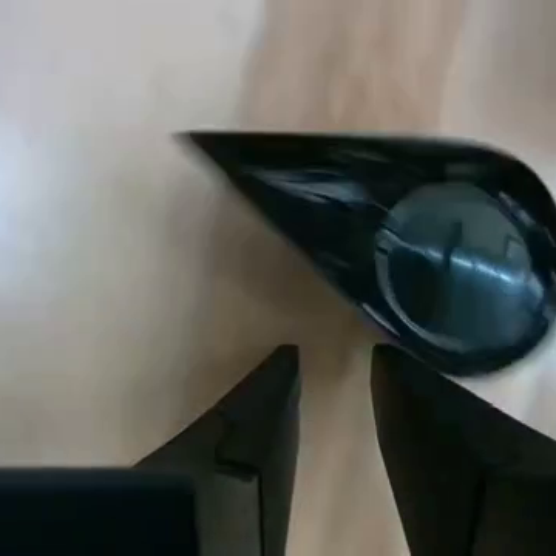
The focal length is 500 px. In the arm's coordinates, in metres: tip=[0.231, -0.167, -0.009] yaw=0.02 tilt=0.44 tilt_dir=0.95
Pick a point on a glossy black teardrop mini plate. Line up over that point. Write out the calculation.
Glossy black teardrop mini plate: at (428, 246)
Going straight down, the gripper lands at: (333, 367)
Gap right in the picture ~ 0.013 m
Gap up in the picture ~ 0.026 m
Picture right, in the arm's axes = (cos(yaw), sin(yaw)) = (cos(0.02), sin(0.02)) = (1.000, 0.020)
Picture up, in the arm's axes = (-sin(yaw), cos(yaw)) = (-0.020, 1.000)
Move = gap right * picture right + gap up * picture up = 0.013 * (1.000, 0.020) + 0.026 * (-0.020, 1.000) = (0.012, 0.026) m
Target = tip + move = (0.231, -0.167) + (0.012, 0.026) = (0.243, -0.141) m
Length of the move = sqrt(0.012**2 + 0.026**2) = 0.029 m
Lined up to begin with (within 0.02 m)? 0.029 >= 0.02, so no
